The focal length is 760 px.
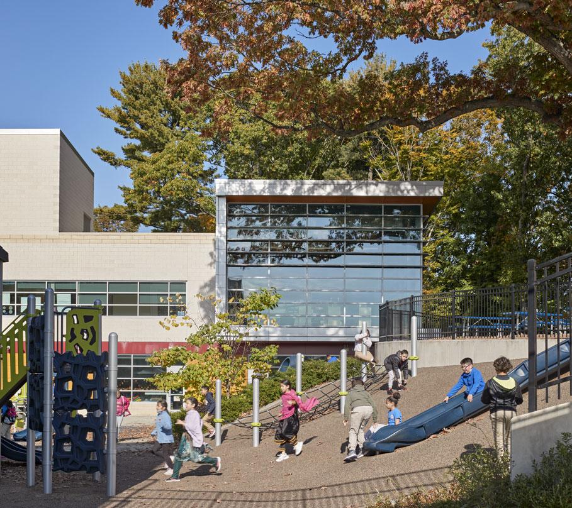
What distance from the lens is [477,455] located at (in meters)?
9.40

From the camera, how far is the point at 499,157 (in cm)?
4131

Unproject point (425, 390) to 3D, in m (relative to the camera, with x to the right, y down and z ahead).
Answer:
(3.27, 3.22, 17.98)

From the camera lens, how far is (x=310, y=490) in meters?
12.0

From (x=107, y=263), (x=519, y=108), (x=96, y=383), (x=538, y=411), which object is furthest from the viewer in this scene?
(x=107, y=263)

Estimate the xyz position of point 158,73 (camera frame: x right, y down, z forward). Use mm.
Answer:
(-9288, -13174, 55844)

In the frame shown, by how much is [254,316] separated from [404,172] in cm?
1662

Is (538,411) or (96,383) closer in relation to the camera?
(538,411)

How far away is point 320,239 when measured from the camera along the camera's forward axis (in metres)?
34.8

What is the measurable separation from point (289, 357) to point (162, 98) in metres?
27.8

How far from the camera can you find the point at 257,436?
59.6 ft

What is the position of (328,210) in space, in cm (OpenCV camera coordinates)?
(192, -199, 3481)

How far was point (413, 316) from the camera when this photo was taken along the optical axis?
21125mm

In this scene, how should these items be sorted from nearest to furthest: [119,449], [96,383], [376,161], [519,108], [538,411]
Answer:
[538,411]
[96,383]
[119,449]
[519,108]
[376,161]

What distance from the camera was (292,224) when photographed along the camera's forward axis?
3478 centimetres

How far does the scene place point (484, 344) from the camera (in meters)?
18.1

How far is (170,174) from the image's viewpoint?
50250 millimetres

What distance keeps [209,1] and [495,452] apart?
43.2ft

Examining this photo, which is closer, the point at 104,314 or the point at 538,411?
the point at 538,411

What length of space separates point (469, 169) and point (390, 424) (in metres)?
30.0

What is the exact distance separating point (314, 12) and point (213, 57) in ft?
10.6

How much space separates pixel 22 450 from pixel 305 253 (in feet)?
66.9

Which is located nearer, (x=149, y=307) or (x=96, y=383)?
(x=96, y=383)
